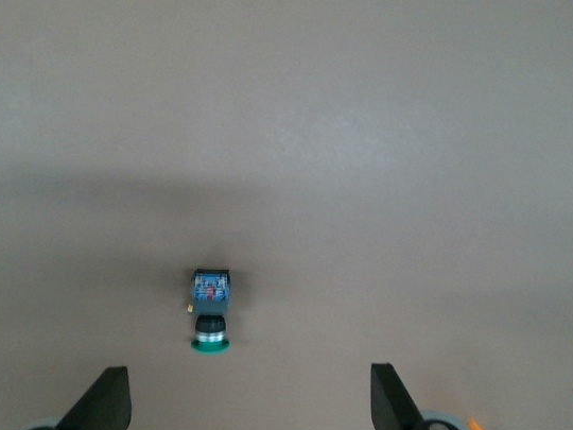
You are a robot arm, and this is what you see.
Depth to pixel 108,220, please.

Approx. 15.4 in.

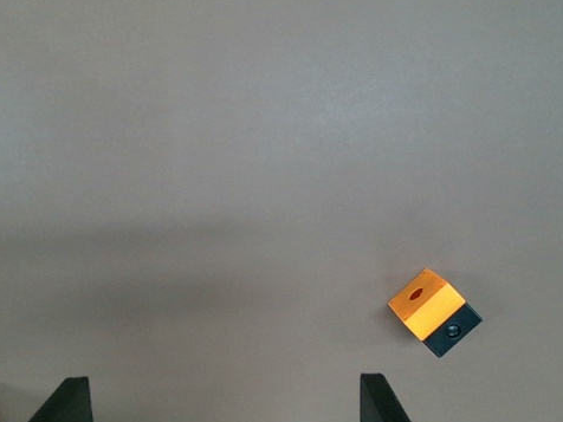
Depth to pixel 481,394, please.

Approx. 25.6 in.

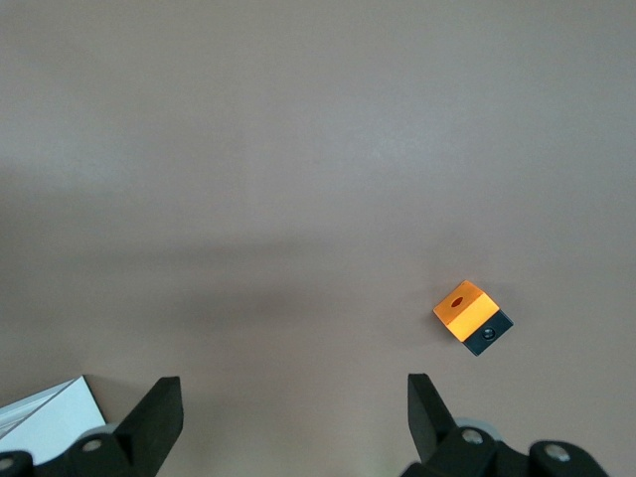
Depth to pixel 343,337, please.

Approx. 24.5 in.

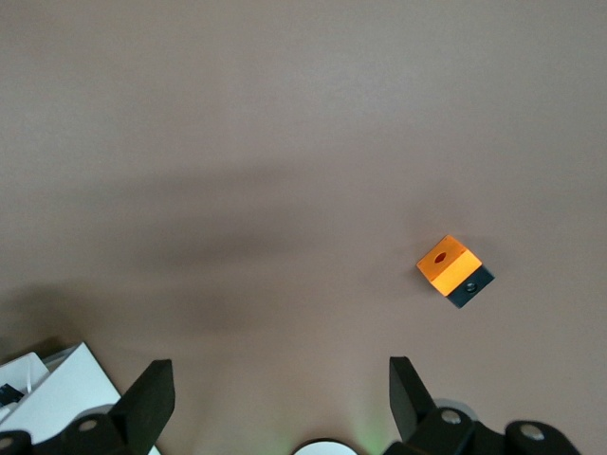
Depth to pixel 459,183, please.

Approx. 22.3 in.

